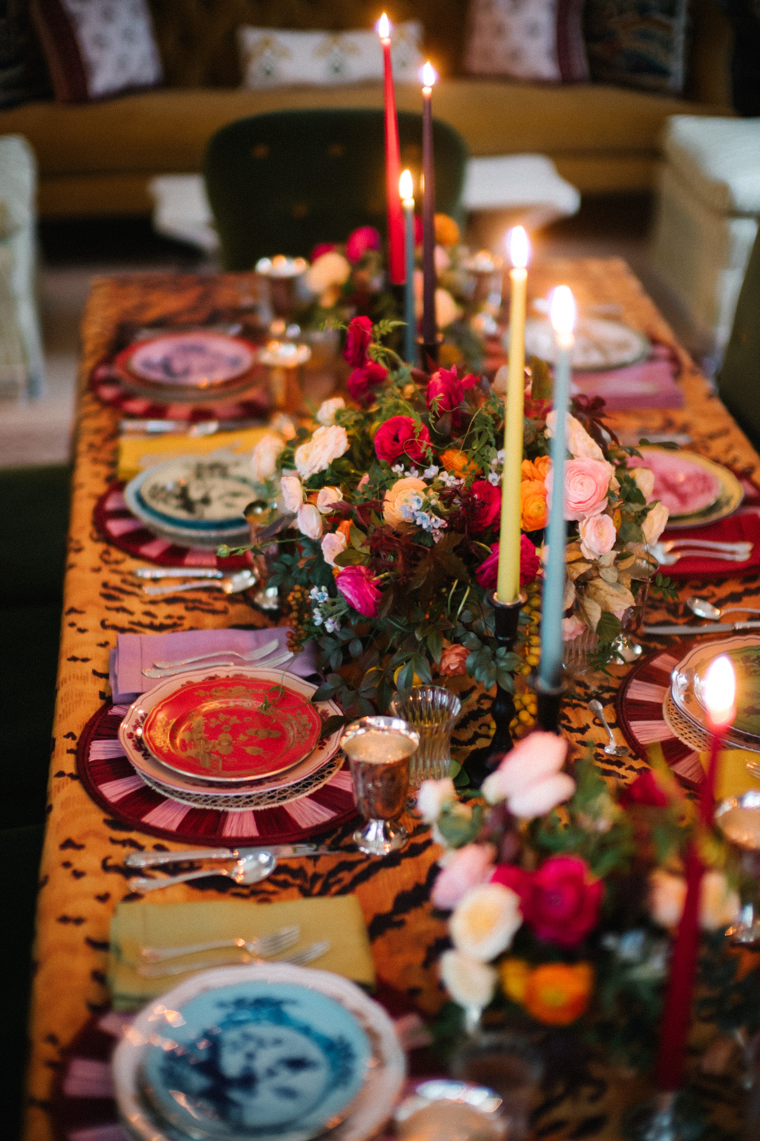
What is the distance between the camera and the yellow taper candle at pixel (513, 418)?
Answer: About 1.81 m.
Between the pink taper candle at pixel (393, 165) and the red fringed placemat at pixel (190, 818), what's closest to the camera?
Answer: Should be the red fringed placemat.
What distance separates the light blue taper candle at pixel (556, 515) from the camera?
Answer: 1.73 m from the camera.
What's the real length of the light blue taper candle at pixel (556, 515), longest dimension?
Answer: Maybe 0.43 m.
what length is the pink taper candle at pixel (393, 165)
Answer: About 0.44 m, I think.
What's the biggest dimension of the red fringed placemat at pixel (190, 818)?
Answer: I make the red fringed placemat at pixel (190, 818) about 0.33 m.
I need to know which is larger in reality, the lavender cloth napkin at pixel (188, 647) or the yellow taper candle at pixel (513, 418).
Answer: The yellow taper candle, by longest dimension.
